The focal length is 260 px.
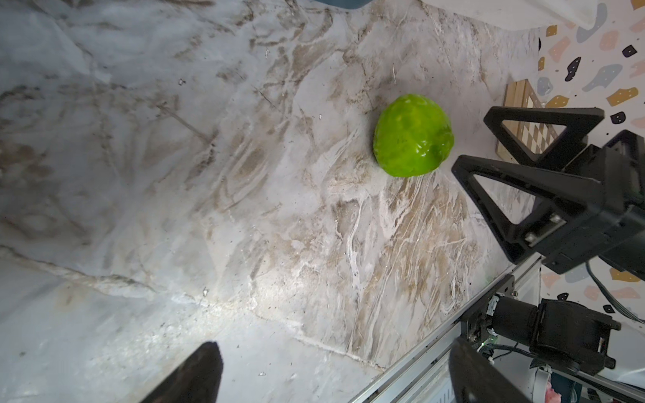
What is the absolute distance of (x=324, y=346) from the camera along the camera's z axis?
0.237 m

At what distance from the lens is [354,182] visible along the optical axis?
24.8 centimetres

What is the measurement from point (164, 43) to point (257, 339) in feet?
0.638

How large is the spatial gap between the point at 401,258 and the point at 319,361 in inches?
5.34

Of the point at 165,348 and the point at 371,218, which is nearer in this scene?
the point at 165,348

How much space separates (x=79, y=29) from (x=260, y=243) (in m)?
0.146

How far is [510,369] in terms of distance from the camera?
1.769ft

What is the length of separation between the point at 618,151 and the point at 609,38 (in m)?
0.530

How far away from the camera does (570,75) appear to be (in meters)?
0.533

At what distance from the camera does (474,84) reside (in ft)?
1.234

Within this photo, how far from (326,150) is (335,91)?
1.94 inches

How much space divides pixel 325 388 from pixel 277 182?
18.5cm

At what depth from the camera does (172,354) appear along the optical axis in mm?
167

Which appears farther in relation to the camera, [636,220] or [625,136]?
[625,136]

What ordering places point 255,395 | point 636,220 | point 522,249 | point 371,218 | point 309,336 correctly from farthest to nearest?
point 371,218, point 309,336, point 255,395, point 522,249, point 636,220

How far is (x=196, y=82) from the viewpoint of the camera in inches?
6.64

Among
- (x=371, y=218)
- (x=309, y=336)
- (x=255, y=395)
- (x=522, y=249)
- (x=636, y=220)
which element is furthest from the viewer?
(x=371, y=218)

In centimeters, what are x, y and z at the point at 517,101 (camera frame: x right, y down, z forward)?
(33.0, -15.8, 42.1)

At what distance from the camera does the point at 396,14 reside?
0.271 m

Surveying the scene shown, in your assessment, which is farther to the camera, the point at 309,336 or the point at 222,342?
the point at 309,336

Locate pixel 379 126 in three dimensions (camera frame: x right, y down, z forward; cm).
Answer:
(5.4, -6.5, 23.9)

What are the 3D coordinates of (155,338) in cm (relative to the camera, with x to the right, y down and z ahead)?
(-10.1, 7.8, 16.2)

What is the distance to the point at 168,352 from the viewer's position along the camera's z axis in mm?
166
